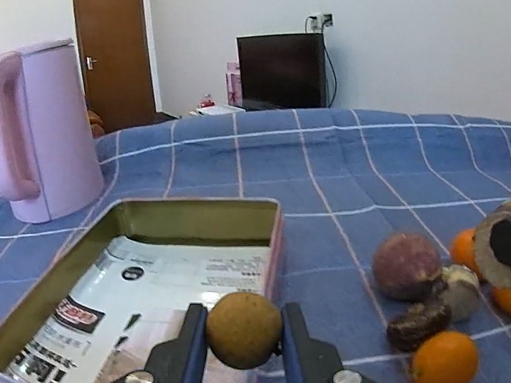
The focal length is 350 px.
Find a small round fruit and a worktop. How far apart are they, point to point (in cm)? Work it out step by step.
Small round fruit: pixel (243, 331), depth ≈ 10.3 cm
Worktop: pixel (339, 154), depth ≈ 45.3 cm
Difference in the image plane ≈ 18.2 cm
Depth difference = 45.3 - 10.3 = 35.0 cm
Distance = √(difference in the image plane² + depth difference²) = √(18.2² + 35.0²) = 39.4 cm
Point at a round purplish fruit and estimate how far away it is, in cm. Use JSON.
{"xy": [406, 265], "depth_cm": 21.0}
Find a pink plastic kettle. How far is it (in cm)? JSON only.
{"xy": [39, 132], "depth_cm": 33.9}
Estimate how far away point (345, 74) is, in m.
1.604
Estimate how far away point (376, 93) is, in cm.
147.6
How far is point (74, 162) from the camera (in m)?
0.389
